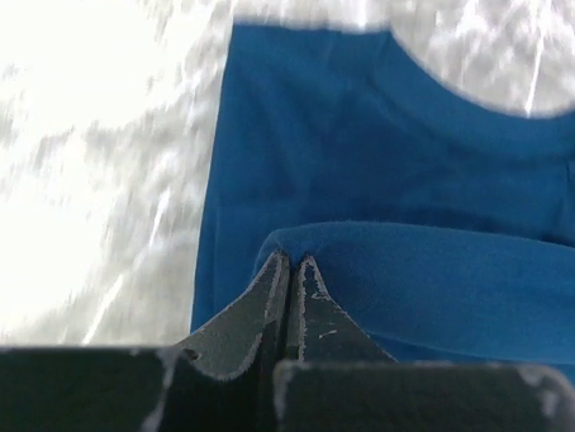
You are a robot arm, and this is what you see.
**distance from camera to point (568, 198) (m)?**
The camera is 0.282 m from point (568, 198).

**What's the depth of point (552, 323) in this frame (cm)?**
It's 19.6 cm away.

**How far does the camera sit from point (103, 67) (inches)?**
Looks like 8.7 in.

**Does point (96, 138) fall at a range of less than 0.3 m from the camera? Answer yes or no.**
Yes.

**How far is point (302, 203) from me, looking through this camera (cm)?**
That's 24.9 cm.

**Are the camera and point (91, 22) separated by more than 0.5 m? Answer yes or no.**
No.

